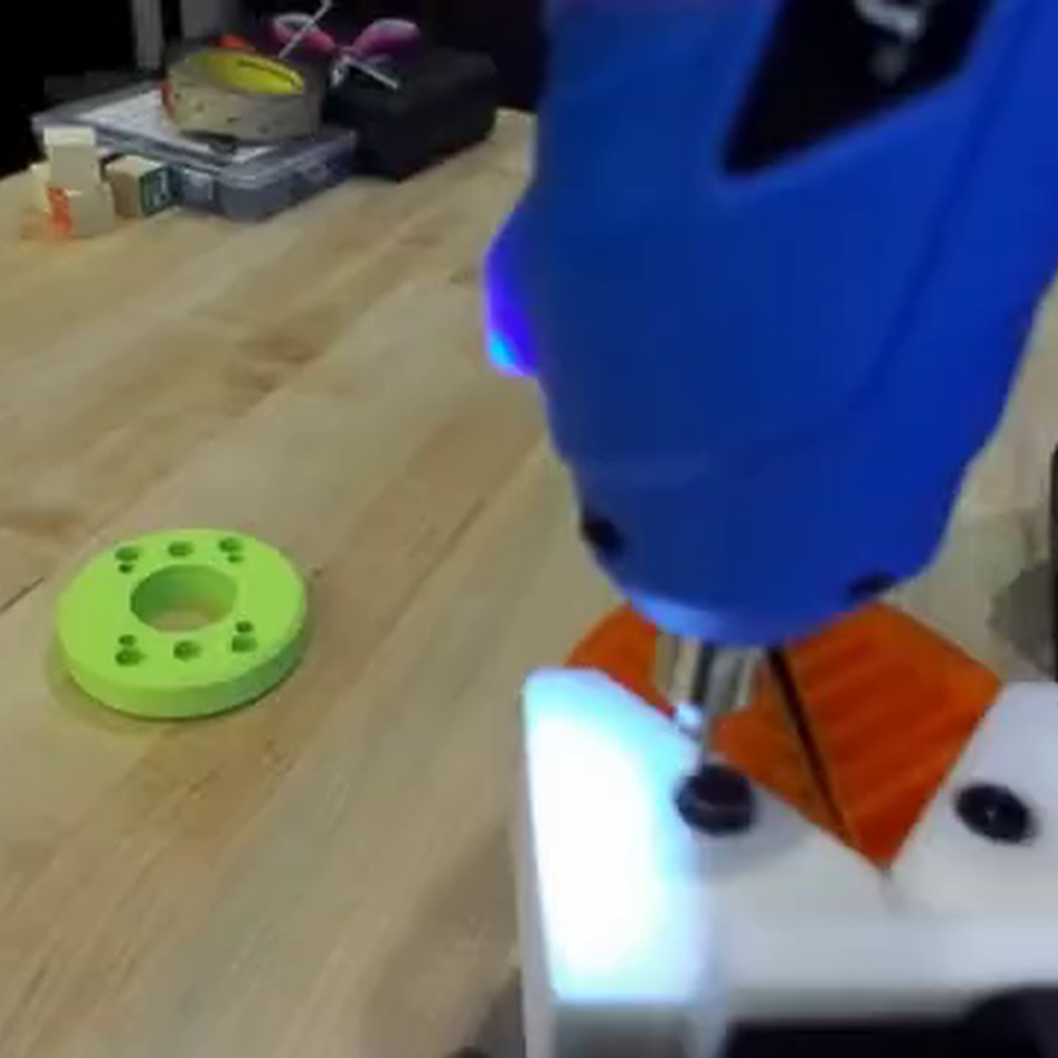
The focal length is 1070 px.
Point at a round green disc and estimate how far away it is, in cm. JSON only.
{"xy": [180, 627], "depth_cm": 40.1}
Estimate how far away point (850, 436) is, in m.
0.081
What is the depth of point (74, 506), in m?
0.459
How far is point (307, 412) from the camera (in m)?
0.536
